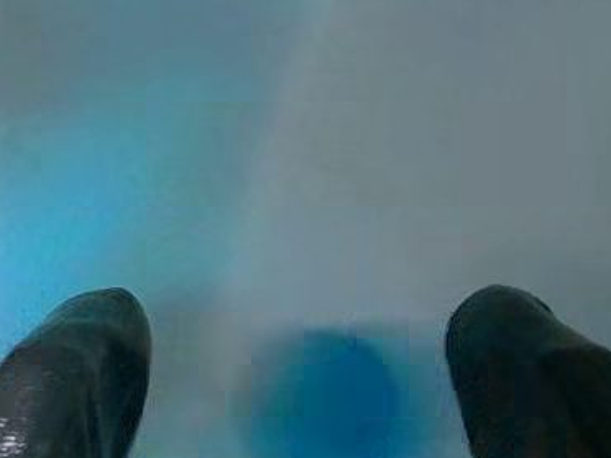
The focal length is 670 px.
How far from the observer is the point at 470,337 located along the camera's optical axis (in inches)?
3.68

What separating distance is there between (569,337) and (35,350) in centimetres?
6.3

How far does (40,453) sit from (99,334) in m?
0.021

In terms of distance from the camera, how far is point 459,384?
9.8 centimetres

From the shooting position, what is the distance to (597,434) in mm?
65

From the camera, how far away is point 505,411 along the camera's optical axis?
8.2 cm

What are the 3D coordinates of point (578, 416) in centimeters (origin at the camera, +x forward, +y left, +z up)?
(6.8, -2.7, -1.9)

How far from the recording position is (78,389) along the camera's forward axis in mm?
66

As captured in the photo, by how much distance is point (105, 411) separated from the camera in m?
0.073

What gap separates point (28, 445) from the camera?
5.8 centimetres

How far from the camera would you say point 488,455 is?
8.7 centimetres

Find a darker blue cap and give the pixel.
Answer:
(326, 406)

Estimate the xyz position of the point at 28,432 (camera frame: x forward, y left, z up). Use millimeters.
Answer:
(59, 26, -19)

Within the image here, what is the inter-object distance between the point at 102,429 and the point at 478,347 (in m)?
0.050
